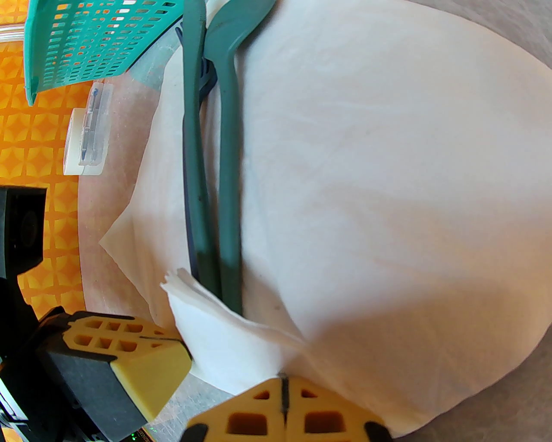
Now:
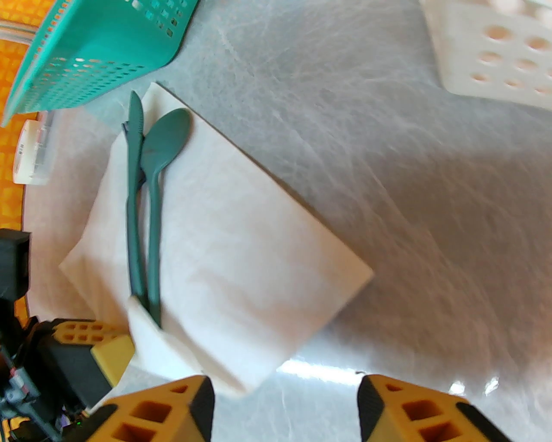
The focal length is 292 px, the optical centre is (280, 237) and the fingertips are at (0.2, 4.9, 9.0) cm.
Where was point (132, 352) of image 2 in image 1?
[187, 368]
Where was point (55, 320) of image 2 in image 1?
[77, 313]
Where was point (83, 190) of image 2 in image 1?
[129, 160]
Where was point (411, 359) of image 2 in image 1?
out of view
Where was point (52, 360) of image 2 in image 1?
[55, 371]
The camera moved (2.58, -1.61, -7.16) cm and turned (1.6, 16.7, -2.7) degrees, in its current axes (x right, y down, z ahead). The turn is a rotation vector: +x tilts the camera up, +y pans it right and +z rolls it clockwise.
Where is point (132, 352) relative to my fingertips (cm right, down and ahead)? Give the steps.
Match in image 1: (187, 368)
Lens distortion: too large to triangulate
Estimated depth ≈ 18.1 cm
Right of the camera ≈ -11.0 cm
Down from the camera ≈ 8.5 cm
From the fingertips = (right, down, depth) - fingertips = (-11.0, 8.5, 18.1) - (0.2, 4.9, 9.0) = (-11.2, 3.6, 9.1) cm
Between the fingers? no
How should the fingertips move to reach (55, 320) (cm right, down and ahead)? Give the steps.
Match in image 1: (77, 313)
Lens distortion: too large to triangulate
Estimated depth ≈ 16.3 cm
Right of the camera ≈ -17.4 cm
Down from the camera ≈ 6.4 cm
From the fingertips = (right, down, depth) - fingertips = (-17.4, 6.4, 16.3) - (0.2, 4.9, 9.0) = (-17.6, 1.5, 7.3) cm
Between the fingers? no
